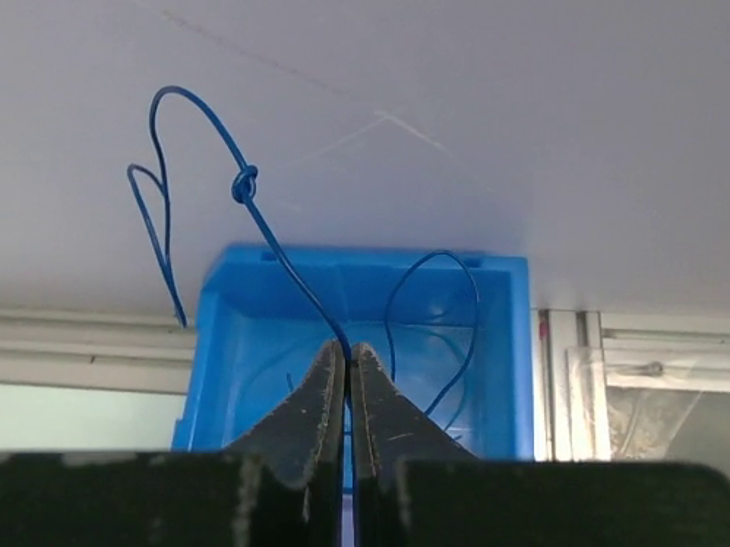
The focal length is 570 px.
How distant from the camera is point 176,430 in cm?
39.4

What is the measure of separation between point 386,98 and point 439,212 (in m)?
0.102

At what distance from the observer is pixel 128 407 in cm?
46.4

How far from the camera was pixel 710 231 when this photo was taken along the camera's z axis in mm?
336

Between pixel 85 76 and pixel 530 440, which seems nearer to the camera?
pixel 85 76

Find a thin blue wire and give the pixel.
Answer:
(243, 185)

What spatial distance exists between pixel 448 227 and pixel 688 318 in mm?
246

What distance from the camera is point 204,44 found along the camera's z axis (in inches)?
8.86

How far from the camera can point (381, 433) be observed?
88 mm

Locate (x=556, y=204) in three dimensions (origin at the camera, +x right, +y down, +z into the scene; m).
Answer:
(0.105, -0.038, 0.318)

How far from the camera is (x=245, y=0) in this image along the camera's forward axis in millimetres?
205

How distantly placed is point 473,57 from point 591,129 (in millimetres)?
71

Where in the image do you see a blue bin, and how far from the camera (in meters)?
(350, 288), 0.416 meters

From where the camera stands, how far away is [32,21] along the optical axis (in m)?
0.219

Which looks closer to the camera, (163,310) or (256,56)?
(256,56)

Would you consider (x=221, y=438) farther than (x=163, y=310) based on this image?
No

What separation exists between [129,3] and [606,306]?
39.0 centimetres

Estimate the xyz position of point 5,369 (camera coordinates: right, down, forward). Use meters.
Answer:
(-0.320, 0.085, 0.494)

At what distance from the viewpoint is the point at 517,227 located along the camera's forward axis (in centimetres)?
34.5
